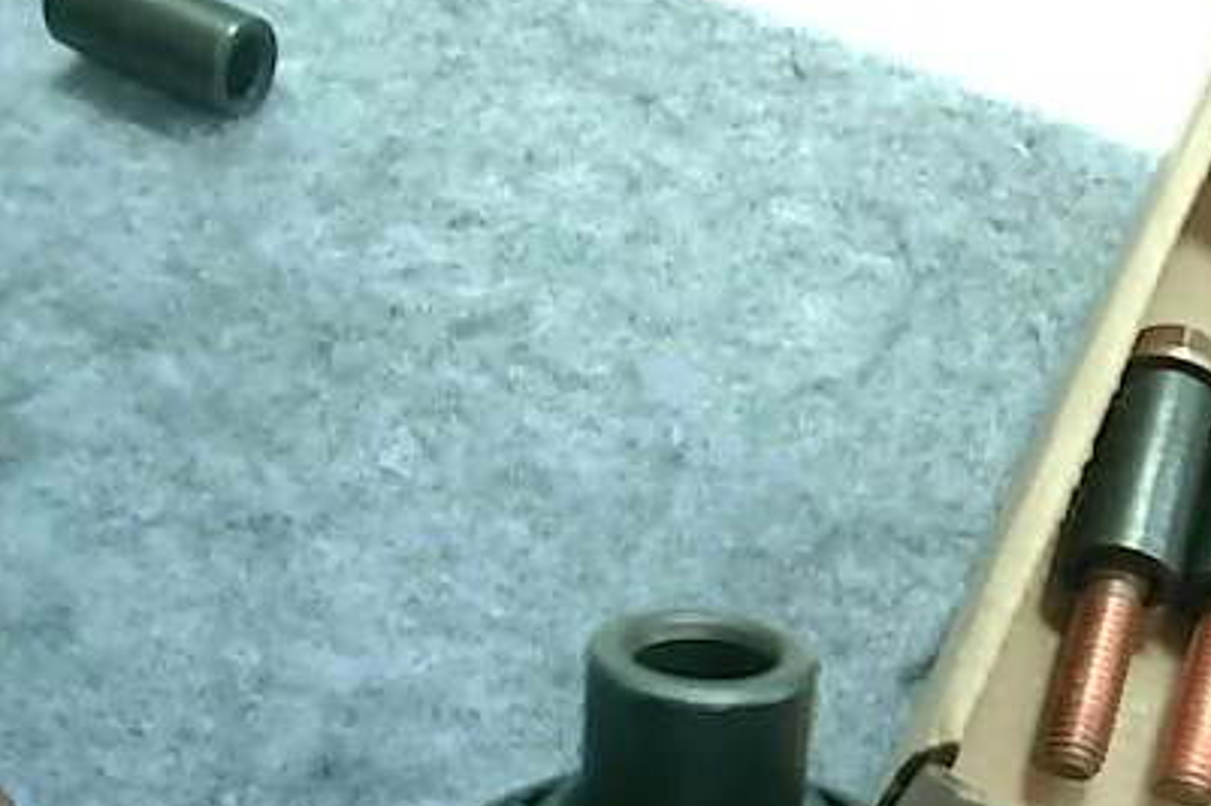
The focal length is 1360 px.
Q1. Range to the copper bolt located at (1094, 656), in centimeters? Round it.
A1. Around 20 centimeters

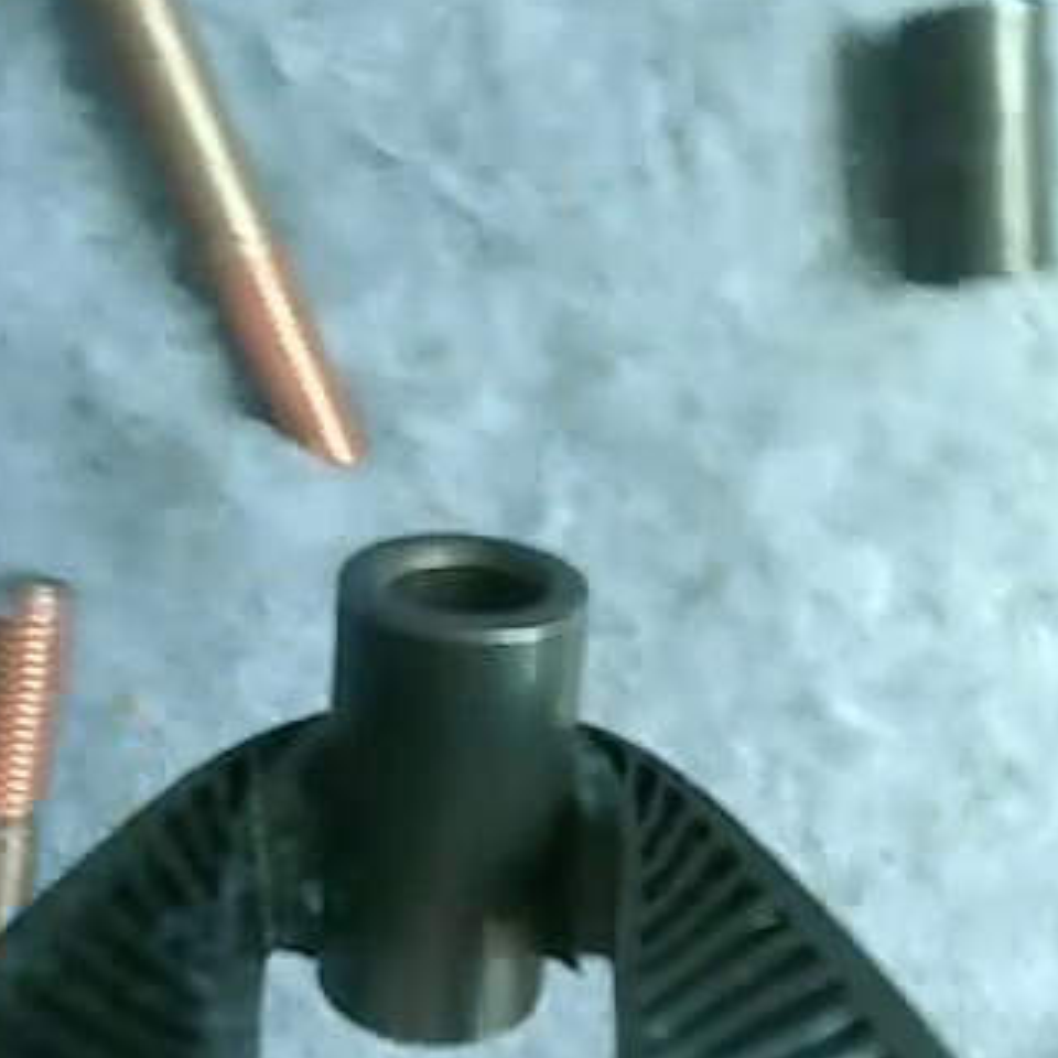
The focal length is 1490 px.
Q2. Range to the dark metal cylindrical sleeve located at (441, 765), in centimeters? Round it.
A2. Around 11 centimeters

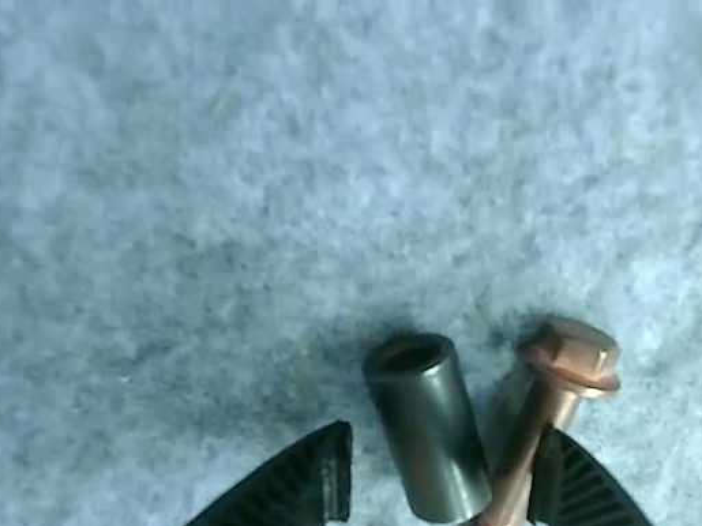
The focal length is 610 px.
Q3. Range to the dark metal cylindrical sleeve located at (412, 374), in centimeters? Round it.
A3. Around 11 centimeters

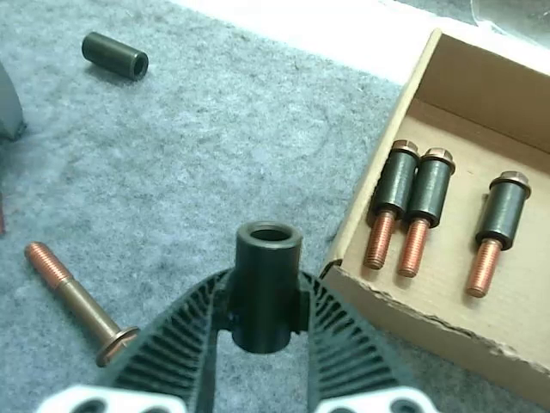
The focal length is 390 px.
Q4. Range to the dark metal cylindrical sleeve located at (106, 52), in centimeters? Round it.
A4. Around 23 centimeters

